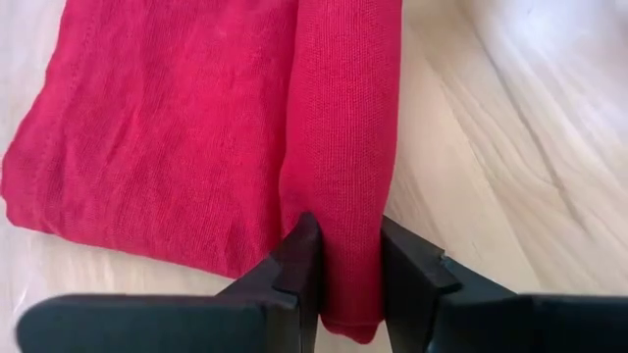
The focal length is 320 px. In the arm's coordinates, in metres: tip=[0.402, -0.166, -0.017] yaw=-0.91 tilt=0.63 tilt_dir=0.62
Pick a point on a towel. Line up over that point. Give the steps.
Towel: pixel (196, 127)
Spot straight below the gripper: (346, 235)
Offset right in the image ≈ -0.058 m
Offset up in the image ≈ 0.044 m
Image right, in the arm's axes = (cos(yaw), sin(yaw)) = (cos(-0.91), sin(-0.91)) = (0.614, -0.790)
Image up, in the arm's axes = (-sin(yaw), cos(yaw)) = (0.790, 0.614)
Move = offset right * image right + offset up * image up = -0.058 * (0.614, -0.790) + 0.044 * (0.790, 0.614) = (-0.001, 0.073) m
Target = tip + move = (0.402, -0.166) + (-0.001, 0.073) = (0.401, -0.093) m
Distance to move = sqrt((-0.001)^2 + 0.073^2) = 0.073 m
Lined up before moving (within 0.02 m)? 0.073 >= 0.02, so no
